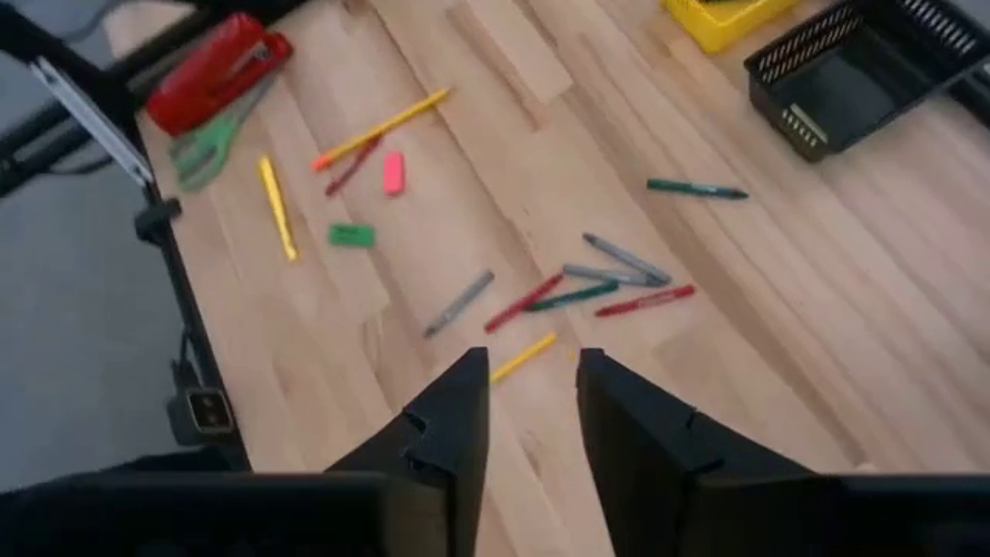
The z-distance from the camera to the grey crayon at (483, 280) is 18.8 inches.
The black bin at (877, 53) appears at a camera distance of 18.0 inches.
The longest side of the red stapler at (242, 53) is approximately 6.5 inches.
